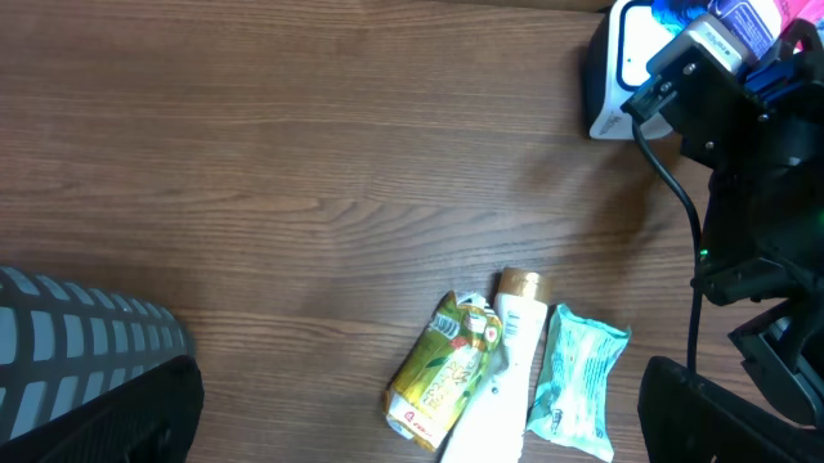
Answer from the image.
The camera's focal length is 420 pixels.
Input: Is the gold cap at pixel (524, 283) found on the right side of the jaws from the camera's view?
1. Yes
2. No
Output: 1
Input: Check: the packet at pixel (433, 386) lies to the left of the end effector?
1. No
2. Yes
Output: 1
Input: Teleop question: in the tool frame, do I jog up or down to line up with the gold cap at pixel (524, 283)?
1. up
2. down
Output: 2
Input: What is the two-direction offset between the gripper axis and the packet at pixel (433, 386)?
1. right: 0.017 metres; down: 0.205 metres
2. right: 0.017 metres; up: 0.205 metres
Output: 1
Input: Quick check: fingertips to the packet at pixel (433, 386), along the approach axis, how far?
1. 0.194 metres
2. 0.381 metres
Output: 1
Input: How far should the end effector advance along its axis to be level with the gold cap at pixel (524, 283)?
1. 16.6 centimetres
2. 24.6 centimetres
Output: 2
